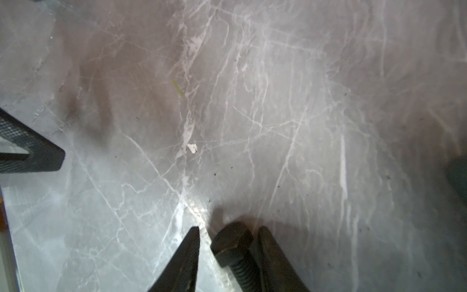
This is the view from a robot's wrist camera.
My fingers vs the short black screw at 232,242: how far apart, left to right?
right: 3 mm
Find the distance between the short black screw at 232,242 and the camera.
83 mm
